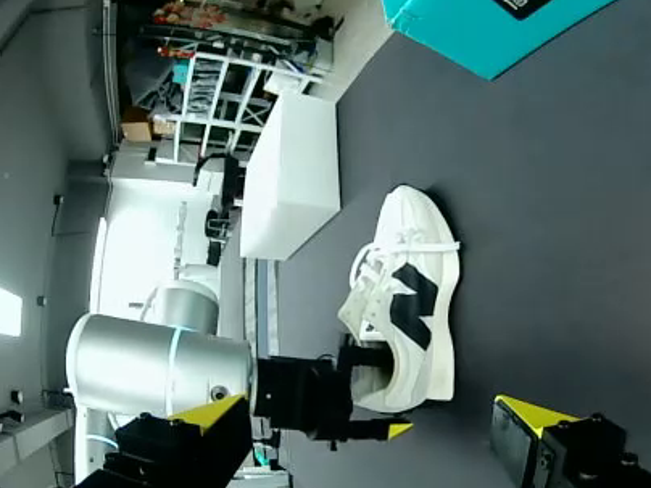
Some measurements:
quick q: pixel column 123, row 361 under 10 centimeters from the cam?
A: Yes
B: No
B
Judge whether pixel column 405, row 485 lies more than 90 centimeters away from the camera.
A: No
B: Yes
A
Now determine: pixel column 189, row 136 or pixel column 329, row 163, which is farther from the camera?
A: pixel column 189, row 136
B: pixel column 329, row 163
A
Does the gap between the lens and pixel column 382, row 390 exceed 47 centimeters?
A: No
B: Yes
A
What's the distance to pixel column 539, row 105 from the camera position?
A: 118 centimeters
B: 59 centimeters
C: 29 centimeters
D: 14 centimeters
C
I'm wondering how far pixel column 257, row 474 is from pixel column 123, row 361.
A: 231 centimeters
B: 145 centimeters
A
